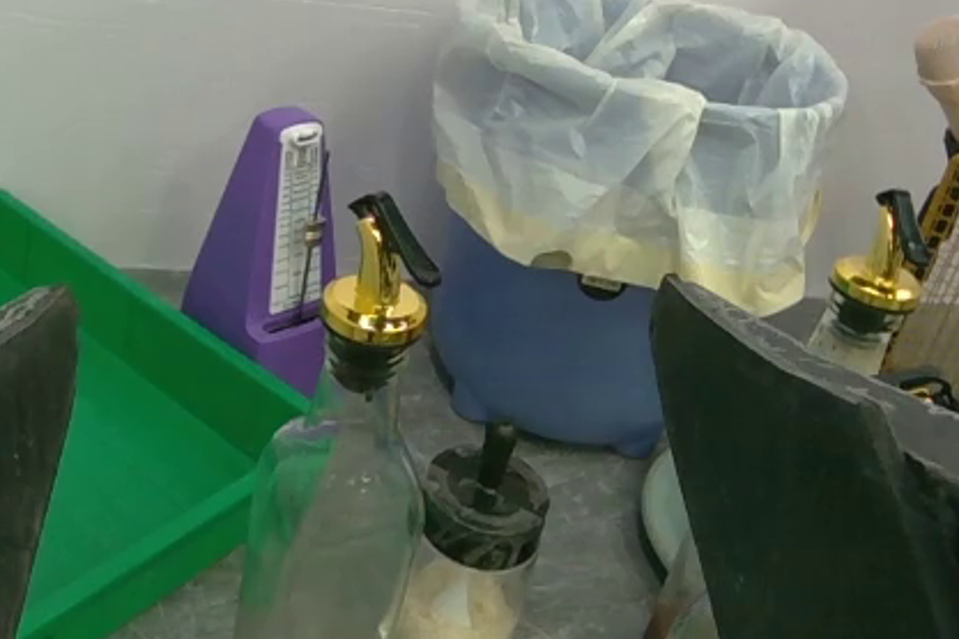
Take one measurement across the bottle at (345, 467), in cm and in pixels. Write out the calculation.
True span ~ 5.5 cm
Edges: (262, 457), (415, 477)
Span in the image = sqrt((415 - 262)**2 + (477 - 457)**2) = 154 px
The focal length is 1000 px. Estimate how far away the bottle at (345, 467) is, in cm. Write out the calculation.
Distance from the camera = focal length * true span / span in the image = 1000 * 5.5 / 154 = 35.7 cm
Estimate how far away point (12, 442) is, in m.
0.120
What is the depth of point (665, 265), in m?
0.556
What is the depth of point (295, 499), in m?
0.346
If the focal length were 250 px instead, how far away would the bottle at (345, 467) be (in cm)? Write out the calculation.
Distance from the camera = focal length * true span / span in the image = 250 * 5.5 / 154 = 8.9 cm
